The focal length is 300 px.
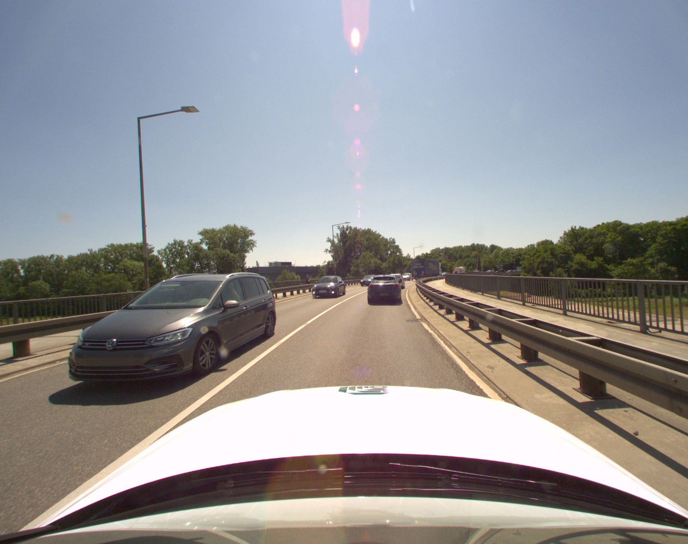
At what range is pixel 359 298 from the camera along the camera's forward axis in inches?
713

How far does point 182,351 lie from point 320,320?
5.38 metres

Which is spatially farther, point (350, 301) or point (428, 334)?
point (350, 301)

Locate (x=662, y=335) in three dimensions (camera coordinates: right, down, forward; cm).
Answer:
(569, 112, 503)

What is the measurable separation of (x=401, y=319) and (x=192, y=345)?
21.7 ft

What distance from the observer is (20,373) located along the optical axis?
5242mm

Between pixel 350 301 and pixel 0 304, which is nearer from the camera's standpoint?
pixel 0 304

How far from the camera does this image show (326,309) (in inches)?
511

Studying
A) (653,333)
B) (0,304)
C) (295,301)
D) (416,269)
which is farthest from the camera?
(416,269)

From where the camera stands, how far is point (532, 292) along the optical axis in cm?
939

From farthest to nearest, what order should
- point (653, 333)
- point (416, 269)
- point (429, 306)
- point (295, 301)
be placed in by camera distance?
point (416, 269) > point (295, 301) > point (429, 306) > point (653, 333)

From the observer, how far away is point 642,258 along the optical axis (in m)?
74.4

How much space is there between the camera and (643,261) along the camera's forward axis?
74321mm

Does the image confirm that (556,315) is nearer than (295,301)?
Yes

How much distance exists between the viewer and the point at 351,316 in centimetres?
1089

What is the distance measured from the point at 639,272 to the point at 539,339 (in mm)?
104812

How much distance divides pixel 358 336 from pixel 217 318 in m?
3.28

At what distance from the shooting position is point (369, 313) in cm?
1122

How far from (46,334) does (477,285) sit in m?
16.2

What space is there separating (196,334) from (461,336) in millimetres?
5068

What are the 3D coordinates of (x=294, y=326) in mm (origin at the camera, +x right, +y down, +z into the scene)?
(-1470, 1601, 8890)

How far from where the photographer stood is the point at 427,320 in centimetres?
905

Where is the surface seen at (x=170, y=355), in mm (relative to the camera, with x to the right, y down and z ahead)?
(-2574, 1225, 4570)
